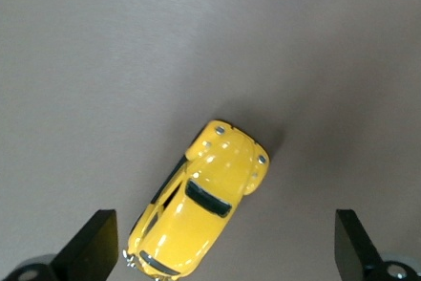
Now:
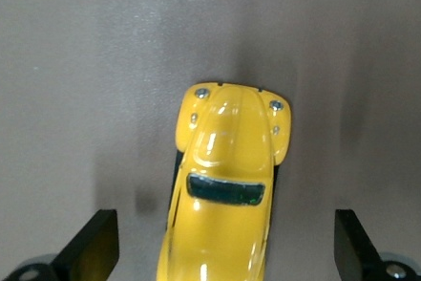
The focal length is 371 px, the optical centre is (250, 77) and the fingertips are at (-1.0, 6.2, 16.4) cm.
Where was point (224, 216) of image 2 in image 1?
[200, 215]
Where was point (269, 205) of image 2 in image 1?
[228, 220]
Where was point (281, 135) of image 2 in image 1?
[256, 178]
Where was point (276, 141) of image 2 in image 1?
[251, 181]
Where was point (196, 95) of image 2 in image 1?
[215, 130]
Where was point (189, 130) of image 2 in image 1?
[201, 150]
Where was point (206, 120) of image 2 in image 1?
[215, 150]
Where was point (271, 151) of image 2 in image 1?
[246, 185]
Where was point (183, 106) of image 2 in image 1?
[203, 133]
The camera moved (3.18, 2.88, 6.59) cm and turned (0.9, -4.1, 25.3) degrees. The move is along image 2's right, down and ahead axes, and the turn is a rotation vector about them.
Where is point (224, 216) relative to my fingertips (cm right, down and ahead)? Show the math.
In image 1: (200, 215)
Lens distortion: small
With the camera's turn undone = (200, 215) rotated by (-0.9, 4.1, -25.3) degrees = (291, 224)
Parallax in x = 291 - 224 = 67 px
Pixels from centre = 291 - 250 = 41 px
Depth = (focal length × move right - pixels from centre × move ahead) / parallax = (371 × 3.18 - 41 × 6.59) / 67 = (1179.78 - 270.19) / 67 = 909.59 / 67 = 13.6 cm
Right of the camera = (x - centre x) × depth / focal length = (224 - 250) × 13.6 / 371 = -1.0 cm
Down from the camera = (y - centre y) × depth / focal length = (216 - 77) × 13.6 / 371 = 5.1 cm
Offset = (right, down, depth) - fingertips = (-1.0, 5.1, 13.6) - (-1.0, 6.2, 16.4) = (0.0, -1.1, -2.8) cm
Between the fingers? maybe
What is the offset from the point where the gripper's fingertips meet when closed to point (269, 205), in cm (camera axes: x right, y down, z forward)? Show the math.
In image 1: (228, 220)
Lens distortion: small
With the camera's turn undone = (228, 220) rotated by (-0.9, 4.1, -25.3) degrees = (319, 217)
Parallax in x = 319 - 269 = 50 px
Pixels from centre = 319 - 250 = 69 px
Depth = (focal length × move right - pixels from centre × move ahead) / parallax = (371 × 3.18 - 69 × 6.59) / 50 = (1179.78 - 454.71) / 50 = 725.07 / 50 = 14.5 cm
Right of the camera = (x - centre x) × depth / focal length = (269 - 250) × 14.5 / 371 = 0.7 cm
Down from the camera = (y - centre y) × depth / focal length = (205 - 77) × 14.5 / 371 = 5.0 cm
Offset = (right, down, depth) - fingertips = (0.7, 5.0, 14.5) - (-1.0, 6.2, 16.4) = (1.7, -1.2, -1.9) cm
Between the fingers? maybe
